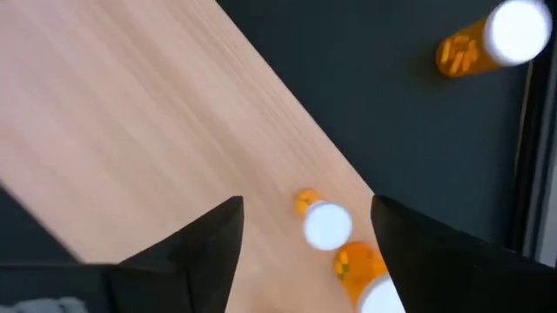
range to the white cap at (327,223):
15.3 cm
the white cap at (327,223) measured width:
2.6 cm
